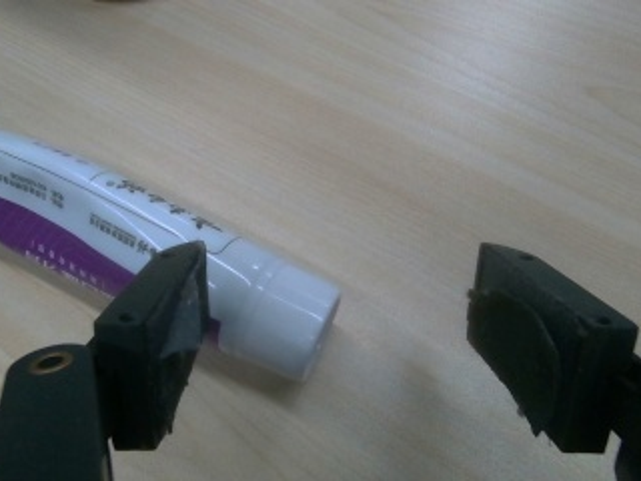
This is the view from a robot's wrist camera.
> Distance, the point at (441, 277) to the toothpaste tube @ (91, 245)?
(A) 4.2 in (B) 2.0 in
A
> Give the depth of the point at (515, 405) relative to the camera.
(A) 4.9 in (B) 2.6 in
A
> How far is the toothpaste tube @ (91, 245) from where the picture was taken?
(A) 4.6 in (B) 8.2 in
A
> Please tell me whether the point at (441, 277) or the point at (503, 67) is farther from the camera.
(A) the point at (503, 67) (B) the point at (441, 277)
A
